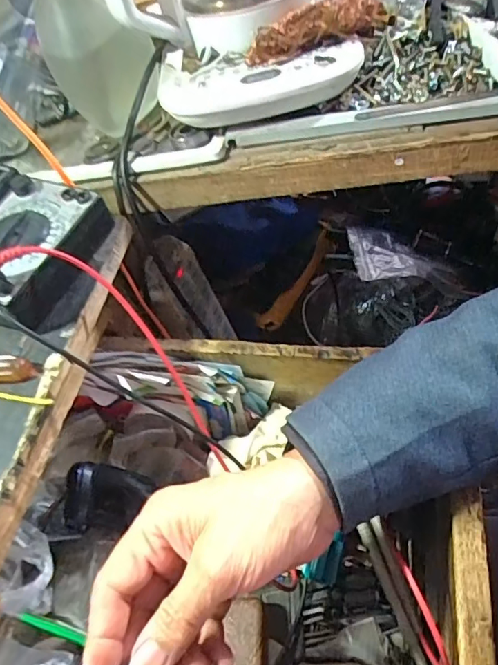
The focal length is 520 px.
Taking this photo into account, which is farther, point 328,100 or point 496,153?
point 328,100

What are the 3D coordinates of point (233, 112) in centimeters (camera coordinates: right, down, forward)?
(-1.1, -17.0, 40.7)

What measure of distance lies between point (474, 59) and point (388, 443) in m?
0.304

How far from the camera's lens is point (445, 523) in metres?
0.388

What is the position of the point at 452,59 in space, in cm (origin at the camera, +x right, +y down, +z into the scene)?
(15.9, -21.2, 39.2)

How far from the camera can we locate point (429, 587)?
37.8 centimetres

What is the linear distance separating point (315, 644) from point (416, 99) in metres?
0.413

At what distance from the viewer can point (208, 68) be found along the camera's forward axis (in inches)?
17.35

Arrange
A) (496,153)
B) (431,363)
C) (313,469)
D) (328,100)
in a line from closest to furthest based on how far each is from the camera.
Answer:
(313,469)
(431,363)
(496,153)
(328,100)

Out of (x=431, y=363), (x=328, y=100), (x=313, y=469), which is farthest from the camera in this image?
(x=328, y=100)

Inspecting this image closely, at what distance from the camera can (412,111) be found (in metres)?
0.383

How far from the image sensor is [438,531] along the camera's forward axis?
15.30 inches

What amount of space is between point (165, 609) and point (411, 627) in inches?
7.64

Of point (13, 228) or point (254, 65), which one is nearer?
point (13, 228)

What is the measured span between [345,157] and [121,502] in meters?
0.319

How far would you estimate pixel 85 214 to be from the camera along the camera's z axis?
38.3cm

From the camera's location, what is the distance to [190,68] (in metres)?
0.440

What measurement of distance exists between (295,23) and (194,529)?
38.1cm

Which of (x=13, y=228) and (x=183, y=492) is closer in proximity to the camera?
(x=183, y=492)

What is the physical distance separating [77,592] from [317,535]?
8.82 inches

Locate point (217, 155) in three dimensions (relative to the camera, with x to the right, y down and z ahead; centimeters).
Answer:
(-2.3, -14.2, 42.5)

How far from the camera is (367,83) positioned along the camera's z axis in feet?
1.347

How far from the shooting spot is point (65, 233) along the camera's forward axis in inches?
14.73
